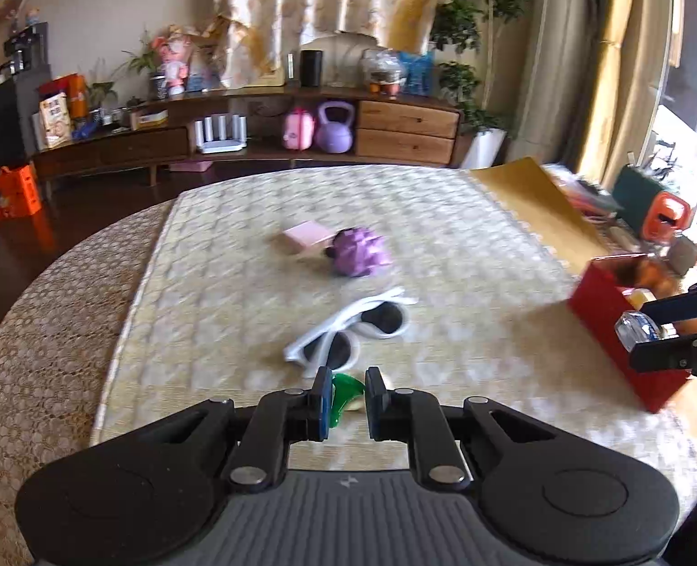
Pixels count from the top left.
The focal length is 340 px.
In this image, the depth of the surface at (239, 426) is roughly 3 inches.
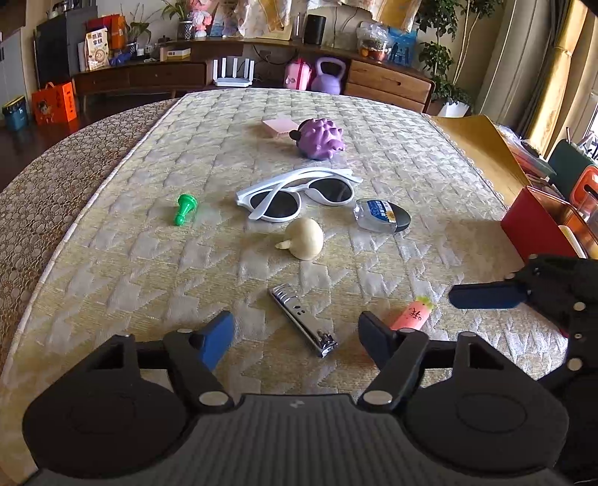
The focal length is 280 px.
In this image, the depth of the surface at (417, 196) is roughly 12 inches.
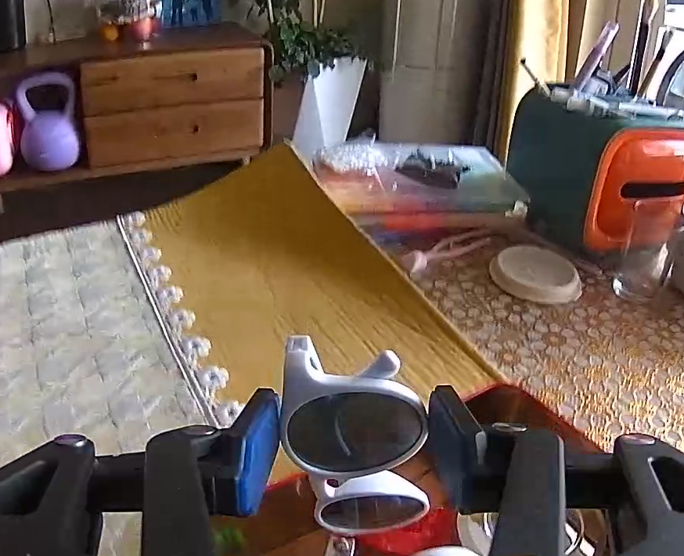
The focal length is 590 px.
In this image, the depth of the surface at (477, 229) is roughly 22 inches.
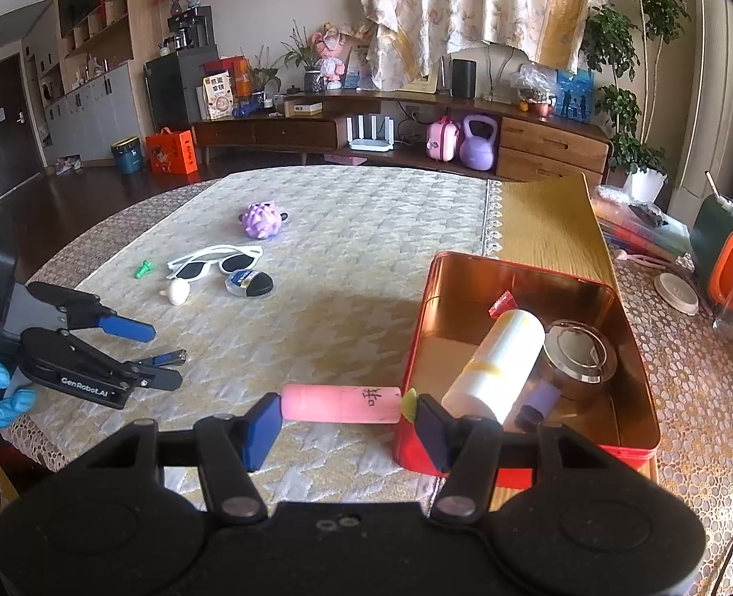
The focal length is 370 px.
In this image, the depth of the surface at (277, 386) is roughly 11 inches.
